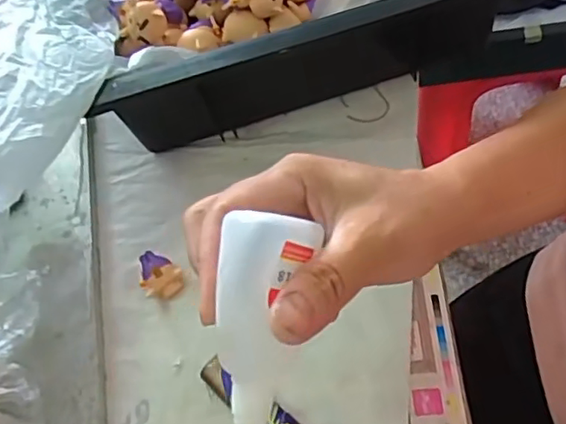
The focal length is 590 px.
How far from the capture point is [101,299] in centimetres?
41.0

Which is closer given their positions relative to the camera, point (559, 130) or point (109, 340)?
point (559, 130)

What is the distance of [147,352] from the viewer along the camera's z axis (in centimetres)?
38.9

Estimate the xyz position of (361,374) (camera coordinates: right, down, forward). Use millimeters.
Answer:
(47, 94, 359)

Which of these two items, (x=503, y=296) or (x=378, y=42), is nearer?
(x=378, y=42)

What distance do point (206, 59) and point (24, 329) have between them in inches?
7.58

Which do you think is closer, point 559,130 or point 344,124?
point 559,130

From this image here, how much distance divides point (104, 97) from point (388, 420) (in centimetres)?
25.3

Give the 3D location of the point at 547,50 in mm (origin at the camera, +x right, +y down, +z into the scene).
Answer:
(298, -182, 628)

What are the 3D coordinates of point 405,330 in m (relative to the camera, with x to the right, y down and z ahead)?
(0.075, 0.070, 0.365)

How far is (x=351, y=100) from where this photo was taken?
0.446m

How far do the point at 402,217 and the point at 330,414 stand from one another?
0.152 metres

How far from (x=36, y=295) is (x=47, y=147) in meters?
0.097

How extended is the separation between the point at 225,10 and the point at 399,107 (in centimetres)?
14.3

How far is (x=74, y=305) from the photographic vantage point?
1.322ft

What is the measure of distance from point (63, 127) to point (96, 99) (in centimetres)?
2.6

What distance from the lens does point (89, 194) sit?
0.449m

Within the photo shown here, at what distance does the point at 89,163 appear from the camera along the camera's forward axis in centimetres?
46.4

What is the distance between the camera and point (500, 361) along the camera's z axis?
1.454 feet

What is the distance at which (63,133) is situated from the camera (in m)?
0.365

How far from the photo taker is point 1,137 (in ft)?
1.169

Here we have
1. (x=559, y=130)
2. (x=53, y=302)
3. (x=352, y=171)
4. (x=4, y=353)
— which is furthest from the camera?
(x=53, y=302)

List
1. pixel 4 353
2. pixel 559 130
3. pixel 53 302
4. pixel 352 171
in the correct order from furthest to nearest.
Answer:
pixel 53 302
pixel 4 353
pixel 559 130
pixel 352 171
